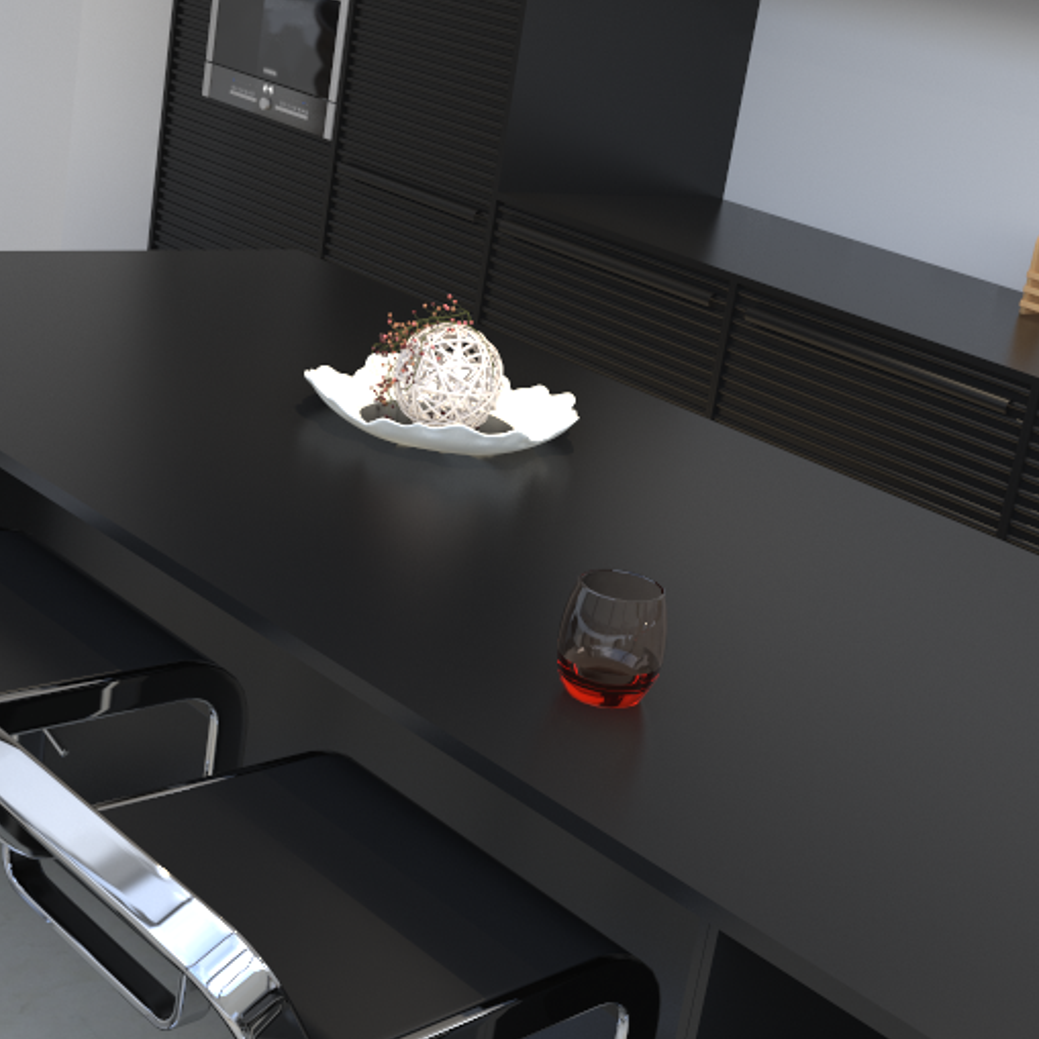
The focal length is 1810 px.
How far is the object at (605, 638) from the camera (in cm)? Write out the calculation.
Opposite edges: (611, 569), (611, 707)
True size ≈ 12.3 cm
Size in the image = 707 - 569 = 138 px
Distance = focal length × true size / size in the image = 1810 × 12.3 / 138 = 161.3 cm
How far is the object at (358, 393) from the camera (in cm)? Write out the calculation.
Opposite edges: (303, 374), (575, 422)
True size ≈ 35.7 cm
Size in the image = √((575 - 303)² + (422 - 374)²) = 276 px
Distance = focal length × true size / size in the image = 1810 × 35.7 / 276 = 234.1 cm
